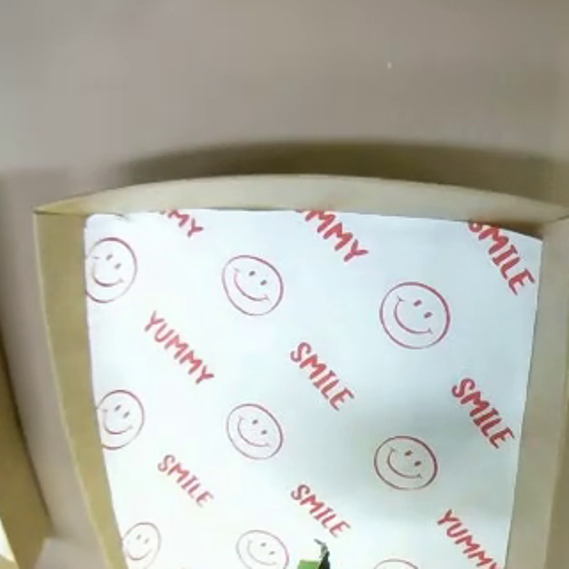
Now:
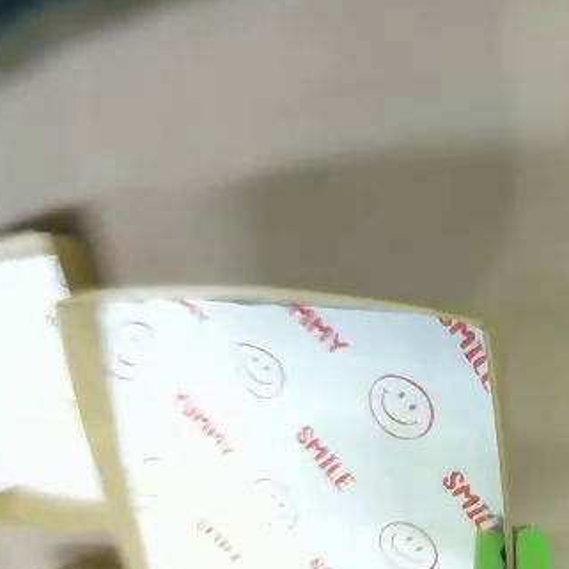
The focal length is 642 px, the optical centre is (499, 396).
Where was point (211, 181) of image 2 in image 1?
[135, 182]
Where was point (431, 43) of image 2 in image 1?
[488, 40]
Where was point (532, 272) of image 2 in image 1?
[562, 412]
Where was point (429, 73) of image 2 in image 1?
[475, 87]
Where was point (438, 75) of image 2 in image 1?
[488, 93]
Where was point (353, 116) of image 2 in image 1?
[345, 128]
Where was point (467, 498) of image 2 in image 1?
moved
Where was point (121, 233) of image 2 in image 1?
[21, 225]
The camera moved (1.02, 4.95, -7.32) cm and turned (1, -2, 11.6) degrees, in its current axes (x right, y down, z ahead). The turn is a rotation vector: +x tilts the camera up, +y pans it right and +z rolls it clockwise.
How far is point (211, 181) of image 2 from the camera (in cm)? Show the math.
In image 1: (135, 182)
Lens distortion: too large to triangulate
Depth by eye: about 22.5 cm
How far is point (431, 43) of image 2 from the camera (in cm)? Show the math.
In image 1: (488, 40)
Lens distortion: too large to triangulate
Depth by eye: about 20.1 cm
